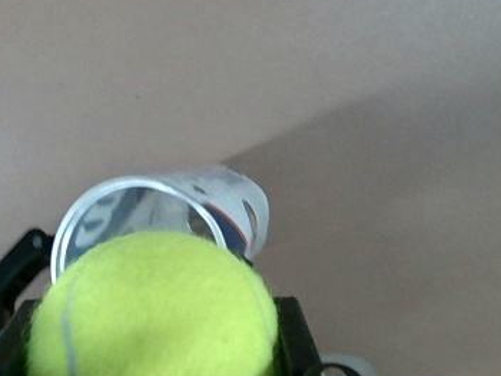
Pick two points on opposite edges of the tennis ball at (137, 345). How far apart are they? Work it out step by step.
Physical size ≈ 5.9 cm
Endpoints: (27, 345), (276, 345)
Apparent size = 276 − 27 = 249 px
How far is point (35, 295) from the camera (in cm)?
34.6
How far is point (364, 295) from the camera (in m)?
0.415
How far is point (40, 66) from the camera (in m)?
0.440
